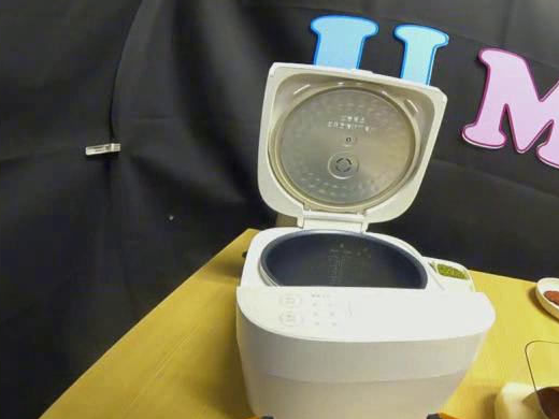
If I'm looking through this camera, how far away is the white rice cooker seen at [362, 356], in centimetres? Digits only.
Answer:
21.7
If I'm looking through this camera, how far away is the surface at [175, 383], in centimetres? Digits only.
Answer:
34.9
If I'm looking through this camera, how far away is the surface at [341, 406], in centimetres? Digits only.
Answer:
23.9
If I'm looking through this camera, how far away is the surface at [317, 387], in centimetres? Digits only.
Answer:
23.1
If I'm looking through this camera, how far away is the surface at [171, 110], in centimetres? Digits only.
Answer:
84.8
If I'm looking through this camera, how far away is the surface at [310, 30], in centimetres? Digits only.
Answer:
74.5
